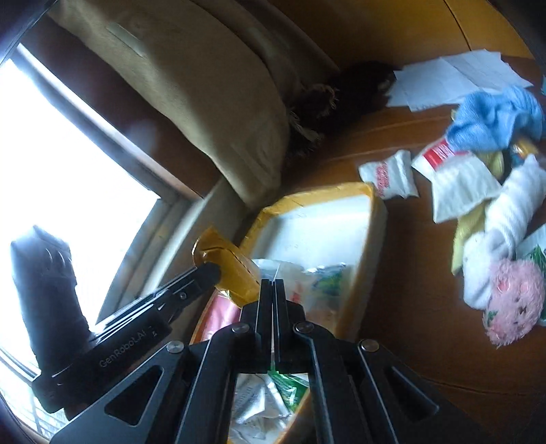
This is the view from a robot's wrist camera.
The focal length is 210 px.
Q1. Need depth of the surface at x=299, y=365 from the camera. (Unit: centimeters)
A1. 6.7 centimeters

Q2. The surface at x=142, y=103 to the surface at x=304, y=158, how far in centimeters?
A2. 33.2 centimeters

Q3. How far from the camera would you say the surface at x=133, y=118 is in centimeters?
A3. 26.7 centimeters

Q4. Pick the farther one: the surface at x=304, y=158 or the surface at x=142, y=103.
A4. The surface at x=304, y=158

Q5. How far away from the viewer does the surface at x=277, y=237 sit in centimeters?
A5. 30.9 centimeters

Q6. For the surface at x=97, y=221 and the surface at x=316, y=225, whose distance to the camera is larger?
A6. The surface at x=97, y=221

Q7. what's the real distance the surface at x=277, y=237 to the surface at x=316, y=225
(Unit: centimeters)
A7. 7.0 centimeters

